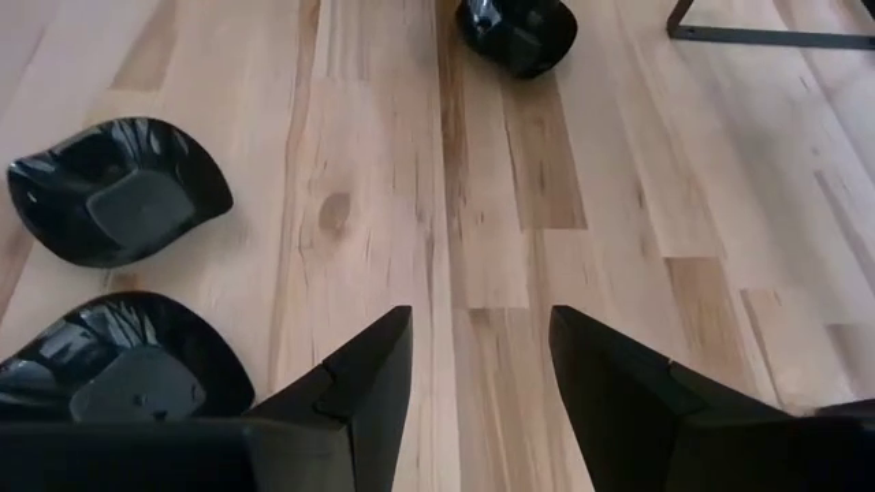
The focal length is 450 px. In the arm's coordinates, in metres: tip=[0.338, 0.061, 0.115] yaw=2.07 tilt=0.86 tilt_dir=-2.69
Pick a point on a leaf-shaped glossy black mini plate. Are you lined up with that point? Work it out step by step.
Leaf-shaped glossy black mini plate: at (123, 186)
Spot straight below the gripper: (454, 405)
Error right in the image ≈ -0.186 m
Error up in the image ≈ 0.112 m
Image right, in the arm's axes = (cos(yaw), sin(yaw)) = (cos(2.07), sin(2.07)) = (-0.479, 0.878)
Image up, in the arm's axes = (-sin(yaw), cos(yaw)) = (-0.878, -0.479)
Move = error right × image right + error up × image up = -0.186 × (-0.479, 0.878) + 0.112 × (-0.878, -0.479) = (-0.009, -0.217) m
Goal = tip + move = (0.338, 0.061) + (-0.009, -0.217) = (0.329, -0.156) m
Distance to move = √((-0.009)² + (-0.217)²) = 0.217 m
Lined up (within 0.02 m)? 0.217 ≥ 0.02, so no
